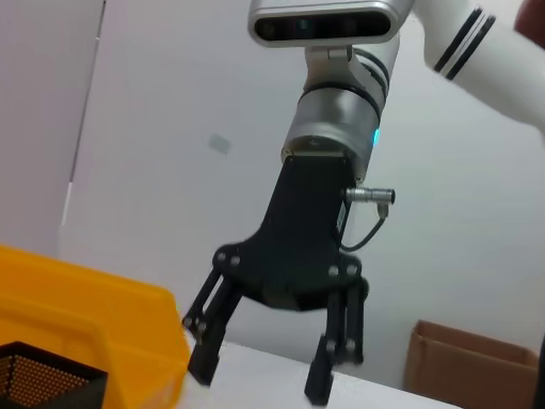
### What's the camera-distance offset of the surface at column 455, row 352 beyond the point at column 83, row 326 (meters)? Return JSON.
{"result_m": 1.98}

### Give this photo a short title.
Robot gripper above a white surface

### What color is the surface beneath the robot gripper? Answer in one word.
White

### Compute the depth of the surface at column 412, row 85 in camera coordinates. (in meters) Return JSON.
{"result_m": 2.64}

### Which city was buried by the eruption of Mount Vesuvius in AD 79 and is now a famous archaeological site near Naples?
Pompeii was buried by the eruption of Mount Vesuvius in AD 79.

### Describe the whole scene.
A robot arm with a black two-fingered gripper hangs down in front of a pale wall, with a camera-like sensor bar mounted above it. A yellow-orange plastic bin and a black mesh container are at the lower left, and a brown box sits at the lower right.

